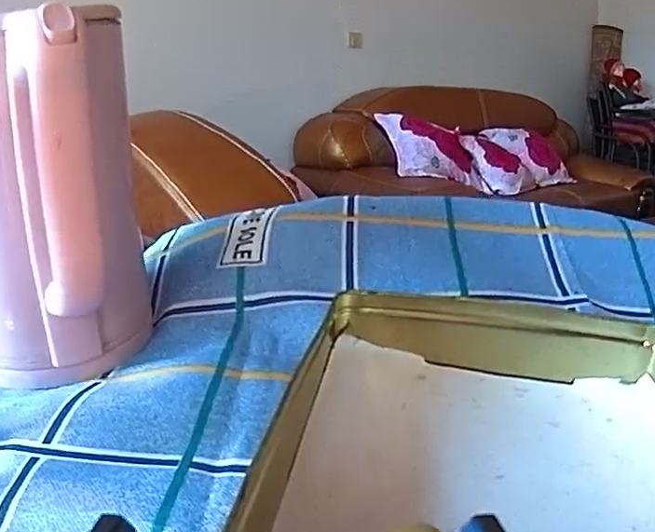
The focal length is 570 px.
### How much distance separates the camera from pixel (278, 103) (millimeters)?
Around 2716mm.

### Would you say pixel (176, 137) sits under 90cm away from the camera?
No.

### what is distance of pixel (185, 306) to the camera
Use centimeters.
Around 39.7cm.

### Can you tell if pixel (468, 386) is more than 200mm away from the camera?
Yes.

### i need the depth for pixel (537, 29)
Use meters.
Around 3.625m.

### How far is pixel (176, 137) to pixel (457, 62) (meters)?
Around 2.448m.

